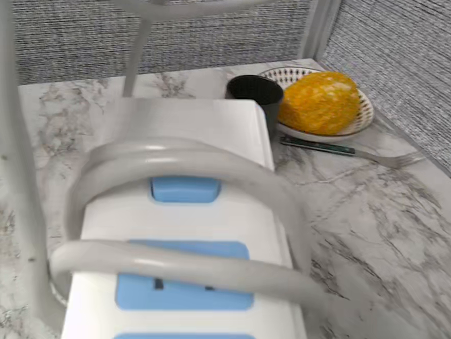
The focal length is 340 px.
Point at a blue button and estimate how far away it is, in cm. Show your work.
Pixel: (173, 189)
Edges: (151, 189), (220, 189)
Size in pixels = 220 - 151 = 69 px
Physical size ≈ 2.0 cm
Distance = focal length * physical size / size in pixels = 340 * 2.0 / 69 = 9.9 cm
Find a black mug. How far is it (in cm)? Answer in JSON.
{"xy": [249, 86], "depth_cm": 52.1}
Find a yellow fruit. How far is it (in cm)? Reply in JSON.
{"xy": [321, 106], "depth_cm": 53.8}
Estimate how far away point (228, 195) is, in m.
0.101
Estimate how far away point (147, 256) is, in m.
0.085
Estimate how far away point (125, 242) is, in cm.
9.0
